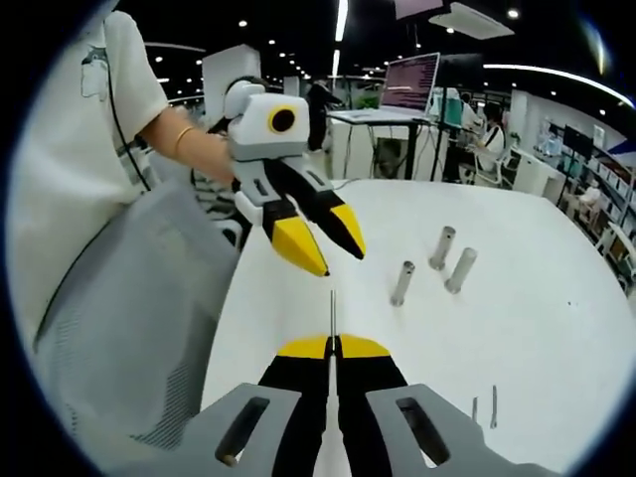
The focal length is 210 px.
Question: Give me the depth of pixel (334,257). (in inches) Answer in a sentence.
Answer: In camera coordinates, pixel (334,257) has a depth of 12.0 inches.

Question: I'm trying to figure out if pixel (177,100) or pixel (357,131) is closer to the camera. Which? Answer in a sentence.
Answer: Looking at pixel (177,100) and pixel (357,131), what sits nearer the lens is pixel (357,131).

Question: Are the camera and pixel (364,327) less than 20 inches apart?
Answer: yes

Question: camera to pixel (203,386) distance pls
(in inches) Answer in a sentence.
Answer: In camera coordinates, pixel (203,386) has a depth of 7.8 inches.

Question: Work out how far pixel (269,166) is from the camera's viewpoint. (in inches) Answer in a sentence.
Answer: From where the picture was taken, pixel (269,166) is about 7.3 inches away.

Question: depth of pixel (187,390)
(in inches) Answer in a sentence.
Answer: The picture puts pixel (187,390) at a depth of 6.8 inches.

